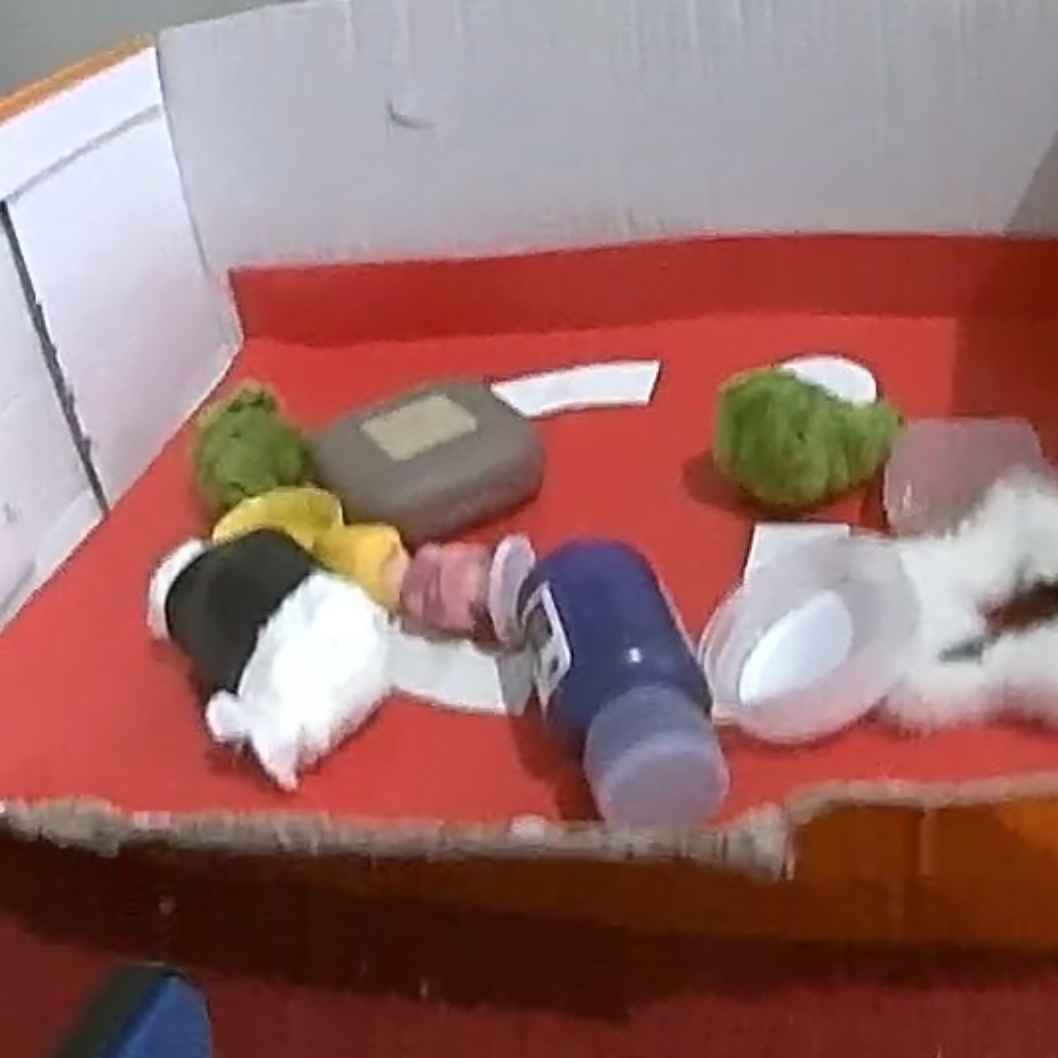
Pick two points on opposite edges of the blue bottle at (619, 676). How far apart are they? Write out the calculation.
Real span ≈ 2.6 cm
Edge pixels: (542, 712), (691, 643)
Span in the image = √((691 - 542)² + (712 - 643)²) = 164 px
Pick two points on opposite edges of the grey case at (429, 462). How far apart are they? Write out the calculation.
Real span ≈ 4.7 cm
Edge pixels: (336, 494), (535, 428)
Span in the image = √((535 - 336)² + (494 - 428)²) = 210 px
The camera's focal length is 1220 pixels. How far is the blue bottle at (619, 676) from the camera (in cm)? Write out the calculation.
Distance from the camera = focal length × real span / span in the image = 1220 × 2.6 / 164 = 19.3 cm
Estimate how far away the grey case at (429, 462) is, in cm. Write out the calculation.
Distance from the camera = focal length × real span / span in the image = 1220 × 4.7 / 210 = 27.3 cm
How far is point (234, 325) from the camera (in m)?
0.35
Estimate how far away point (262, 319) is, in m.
0.35
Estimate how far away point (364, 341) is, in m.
0.35
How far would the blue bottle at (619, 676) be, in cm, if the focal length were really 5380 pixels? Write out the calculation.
Distance from the camera = focal length × real span / span in the image = 5380 × 2.6 / 164 = 85.3 cm
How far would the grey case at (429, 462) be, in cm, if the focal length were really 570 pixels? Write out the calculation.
Distance from the camera = focal length × real span / span in the image = 570 × 4.7 / 210 = 12.8 cm
